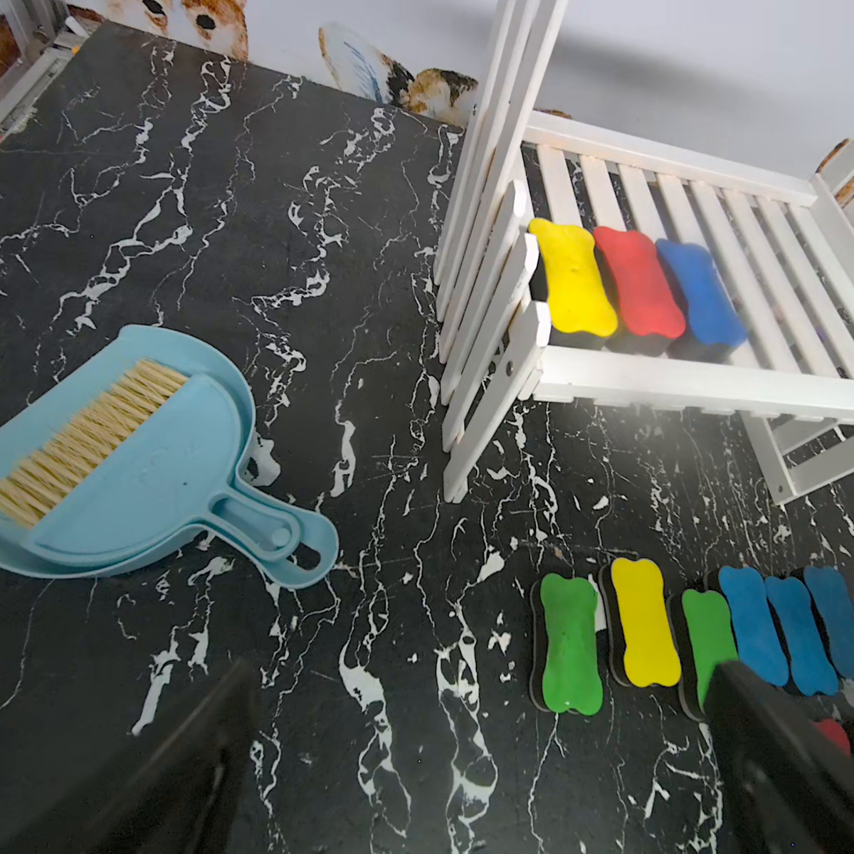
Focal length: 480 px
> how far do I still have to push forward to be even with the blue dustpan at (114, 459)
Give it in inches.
6.5
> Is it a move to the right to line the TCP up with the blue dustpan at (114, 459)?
no
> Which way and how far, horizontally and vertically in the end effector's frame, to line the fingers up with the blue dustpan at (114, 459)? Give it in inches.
8.1 to the left, then 2.0 down
